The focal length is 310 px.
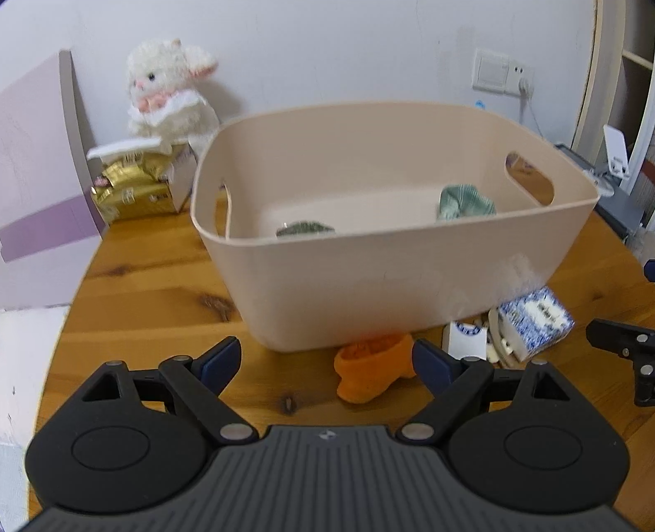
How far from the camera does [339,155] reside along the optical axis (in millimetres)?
303

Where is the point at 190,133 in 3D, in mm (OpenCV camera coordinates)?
(-197, -192, 386)

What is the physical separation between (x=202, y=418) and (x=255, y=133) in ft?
0.857

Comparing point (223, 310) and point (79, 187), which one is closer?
point (223, 310)

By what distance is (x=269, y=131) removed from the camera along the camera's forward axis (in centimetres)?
26.9

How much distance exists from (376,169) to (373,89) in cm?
28.1

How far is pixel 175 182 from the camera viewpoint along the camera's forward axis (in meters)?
0.341

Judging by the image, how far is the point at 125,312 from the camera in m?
0.246

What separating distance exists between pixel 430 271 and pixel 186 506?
0.482 feet

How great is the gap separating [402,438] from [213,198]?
0.185 m

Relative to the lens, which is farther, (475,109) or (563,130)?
(563,130)

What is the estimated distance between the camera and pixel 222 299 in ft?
0.837

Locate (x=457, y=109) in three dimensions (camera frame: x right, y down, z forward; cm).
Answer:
(14.2, -17.1, 28.5)

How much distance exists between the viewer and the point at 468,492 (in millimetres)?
39

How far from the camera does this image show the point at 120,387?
71 mm

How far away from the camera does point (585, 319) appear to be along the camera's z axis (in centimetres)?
21.5

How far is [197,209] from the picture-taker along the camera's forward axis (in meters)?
0.149

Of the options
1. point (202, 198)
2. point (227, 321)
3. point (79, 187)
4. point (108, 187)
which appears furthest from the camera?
point (79, 187)

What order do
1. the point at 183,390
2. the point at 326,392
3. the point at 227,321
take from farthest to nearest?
the point at 227,321, the point at 326,392, the point at 183,390

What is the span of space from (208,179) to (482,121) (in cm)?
28.4

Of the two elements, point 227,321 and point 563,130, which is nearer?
point 227,321

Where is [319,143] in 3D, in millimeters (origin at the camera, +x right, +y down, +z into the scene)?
(-8, -121, 289)

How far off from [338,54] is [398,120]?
0.883 feet
